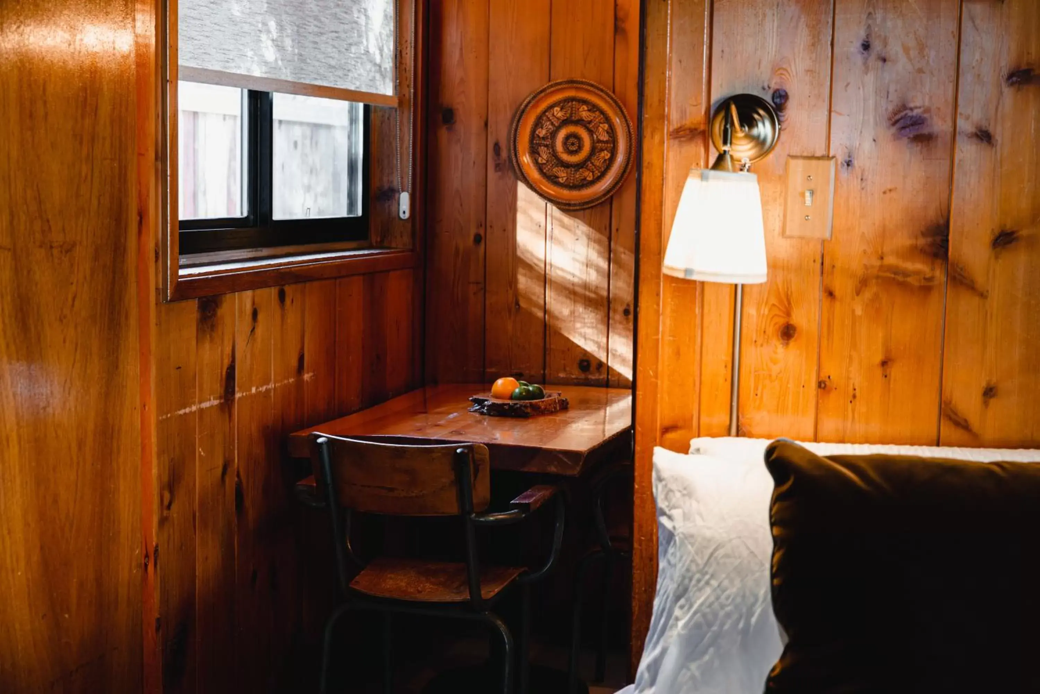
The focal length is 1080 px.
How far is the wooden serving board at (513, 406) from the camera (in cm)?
303.7
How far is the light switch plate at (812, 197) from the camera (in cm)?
195.5
